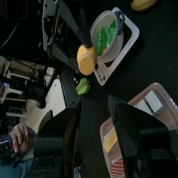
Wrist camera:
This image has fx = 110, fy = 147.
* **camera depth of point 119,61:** 34.4 cm
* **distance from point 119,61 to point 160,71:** 11.6 cm
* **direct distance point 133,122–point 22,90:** 81.1 cm
